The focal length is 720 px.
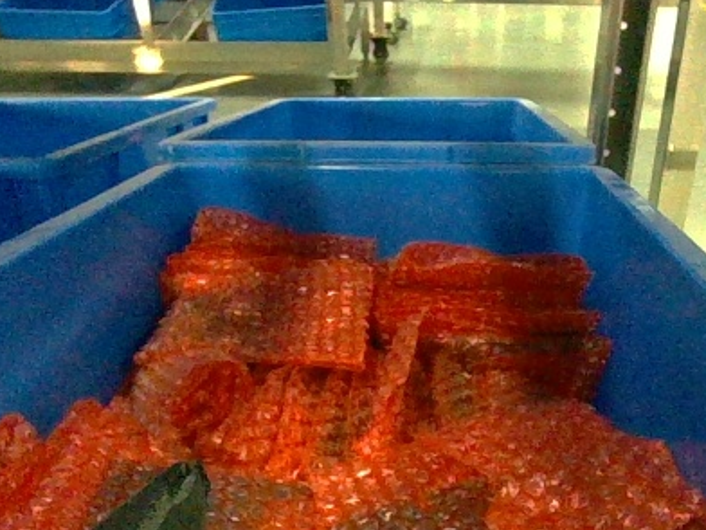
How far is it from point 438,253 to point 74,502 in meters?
0.287

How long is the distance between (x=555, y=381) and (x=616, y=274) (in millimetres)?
78

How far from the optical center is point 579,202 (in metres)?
0.551

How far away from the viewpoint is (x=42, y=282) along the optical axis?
38.5cm

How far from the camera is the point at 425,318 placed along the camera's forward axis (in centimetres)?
46.6

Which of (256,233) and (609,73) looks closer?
(256,233)

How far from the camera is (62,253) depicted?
0.407 metres

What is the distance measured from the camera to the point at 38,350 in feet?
1.238

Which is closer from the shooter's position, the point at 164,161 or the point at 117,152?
the point at 164,161

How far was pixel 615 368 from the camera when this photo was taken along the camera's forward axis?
42.4 centimetres

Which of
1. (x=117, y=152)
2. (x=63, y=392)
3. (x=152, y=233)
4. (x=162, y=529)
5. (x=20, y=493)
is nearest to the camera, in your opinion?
(x=162, y=529)

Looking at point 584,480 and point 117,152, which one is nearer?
point 584,480

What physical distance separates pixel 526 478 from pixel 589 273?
0.232m

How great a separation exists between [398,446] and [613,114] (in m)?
0.600

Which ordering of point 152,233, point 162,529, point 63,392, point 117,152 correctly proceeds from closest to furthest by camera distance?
point 162,529 < point 63,392 < point 152,233 < point 117,152

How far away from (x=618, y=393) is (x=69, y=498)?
0.974 feet

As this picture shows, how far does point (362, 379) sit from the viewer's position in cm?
41.0

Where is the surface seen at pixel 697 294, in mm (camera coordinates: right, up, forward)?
(150, -13, 301)

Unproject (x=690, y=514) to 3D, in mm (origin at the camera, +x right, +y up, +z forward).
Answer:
(124, -92, 250)

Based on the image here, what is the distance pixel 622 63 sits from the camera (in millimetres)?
777

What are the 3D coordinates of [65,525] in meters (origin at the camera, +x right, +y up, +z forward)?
(-0.098, -0.089, 0.251)

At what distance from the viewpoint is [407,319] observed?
0.447m

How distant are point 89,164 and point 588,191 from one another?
16.88 inches
